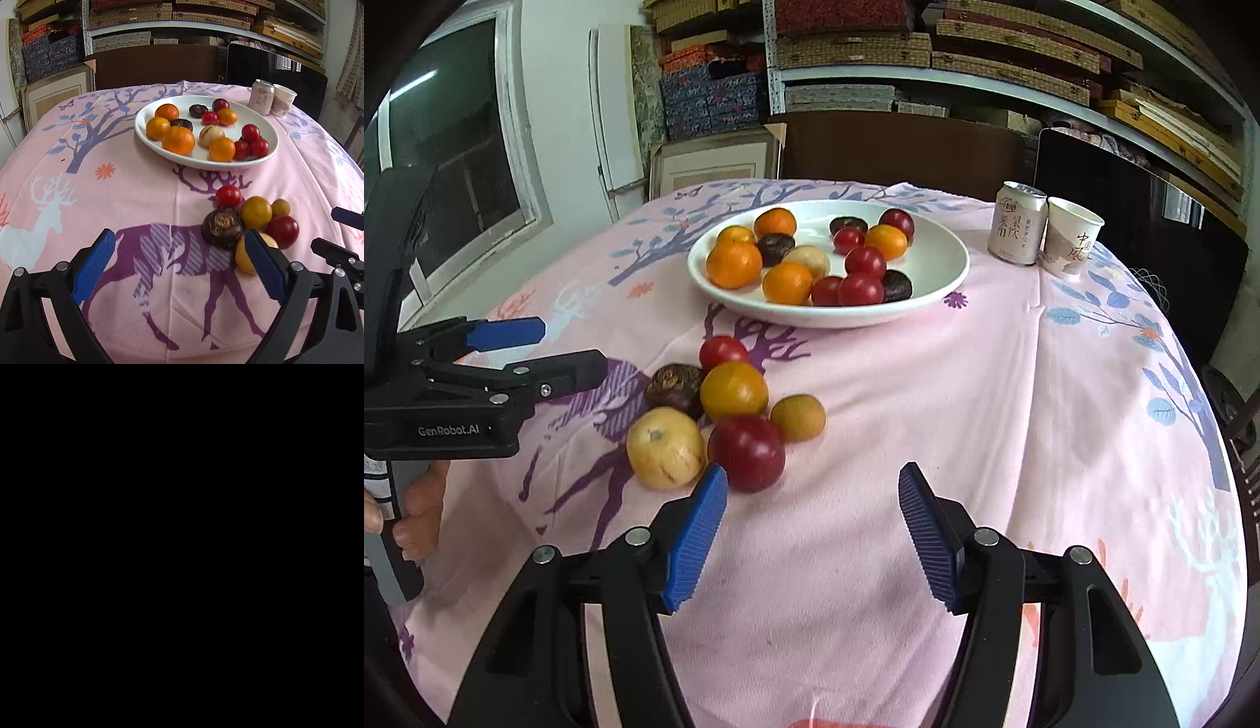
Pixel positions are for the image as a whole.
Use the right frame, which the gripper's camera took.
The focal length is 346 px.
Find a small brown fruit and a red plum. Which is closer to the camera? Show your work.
Small brown fruit: at (799, 417), depth ≈ 17.3 cm
Red plum: at (747, 453), depth ≈ 14.7 cm
Comparison: 14.7 < 17.3
Answer: red plum
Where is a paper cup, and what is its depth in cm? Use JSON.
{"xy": [1070, 235], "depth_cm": 26.9}
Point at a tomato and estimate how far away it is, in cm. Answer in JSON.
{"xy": [723, 350], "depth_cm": 20.6}
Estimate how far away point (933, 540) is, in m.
0.08
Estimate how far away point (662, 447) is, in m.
0.15
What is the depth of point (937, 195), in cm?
49.9
